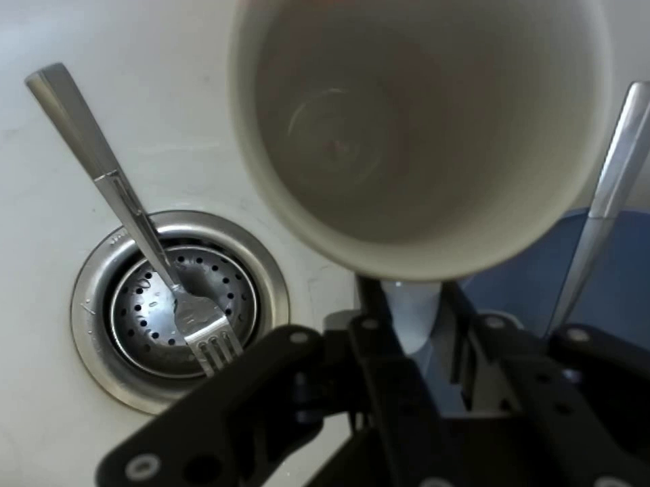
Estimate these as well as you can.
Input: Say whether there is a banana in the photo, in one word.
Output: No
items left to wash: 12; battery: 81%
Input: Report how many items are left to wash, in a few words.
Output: 12 items
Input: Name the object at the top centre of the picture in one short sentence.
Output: It is a white cup or mug.
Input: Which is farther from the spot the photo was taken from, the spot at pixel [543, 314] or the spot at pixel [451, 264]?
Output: the spot at pixel [543, 314]
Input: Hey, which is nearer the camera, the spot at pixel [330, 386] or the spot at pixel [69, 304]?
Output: the spot at pixel [330, 386]
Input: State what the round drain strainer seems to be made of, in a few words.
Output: Shiny metal, likely stainless steel
